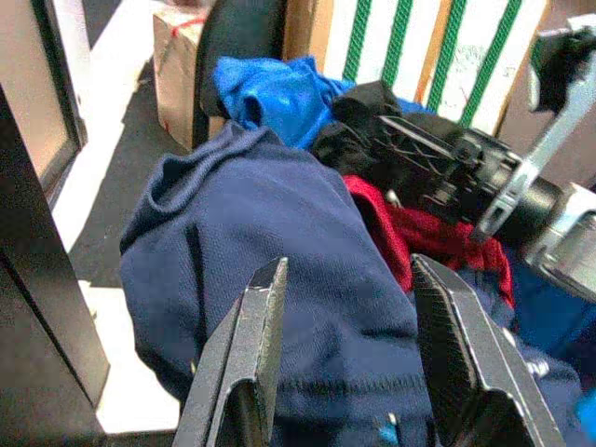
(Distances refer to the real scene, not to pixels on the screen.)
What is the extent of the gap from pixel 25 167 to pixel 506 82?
50.7 cm

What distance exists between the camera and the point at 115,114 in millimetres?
1081

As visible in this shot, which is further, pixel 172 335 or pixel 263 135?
pixel 263 135

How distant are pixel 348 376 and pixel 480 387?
9.9cm

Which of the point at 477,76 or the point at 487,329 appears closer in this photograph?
the point at 487,329

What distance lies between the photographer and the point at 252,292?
86mm

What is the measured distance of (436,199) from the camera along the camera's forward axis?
240 mm

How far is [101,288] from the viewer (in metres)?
0.790

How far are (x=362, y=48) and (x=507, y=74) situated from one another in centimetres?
16.9

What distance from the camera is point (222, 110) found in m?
0.275

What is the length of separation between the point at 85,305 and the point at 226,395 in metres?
0.623

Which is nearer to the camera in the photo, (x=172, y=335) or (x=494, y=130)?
(x=172, y=335)

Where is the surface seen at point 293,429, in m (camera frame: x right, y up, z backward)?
(-0.004, -0.085, -0.155)

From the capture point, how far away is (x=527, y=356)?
0.187 metres

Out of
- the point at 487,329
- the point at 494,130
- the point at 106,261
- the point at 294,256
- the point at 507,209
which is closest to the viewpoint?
the point at 487,329

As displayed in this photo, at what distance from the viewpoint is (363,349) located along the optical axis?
0.538ft

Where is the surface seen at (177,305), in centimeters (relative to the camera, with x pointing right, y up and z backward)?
(-5.3, -3.6, -16.1)

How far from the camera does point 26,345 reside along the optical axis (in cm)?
38.8

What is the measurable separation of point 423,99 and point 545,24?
146mm

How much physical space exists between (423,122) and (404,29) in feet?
0.491

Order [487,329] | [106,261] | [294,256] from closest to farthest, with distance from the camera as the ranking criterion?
[487,329] < [294,256] < [106,261]

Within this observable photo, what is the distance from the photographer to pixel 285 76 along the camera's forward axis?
25.2 cm

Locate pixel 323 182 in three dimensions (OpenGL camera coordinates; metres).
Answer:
(0.011, 0.021, -0.207)
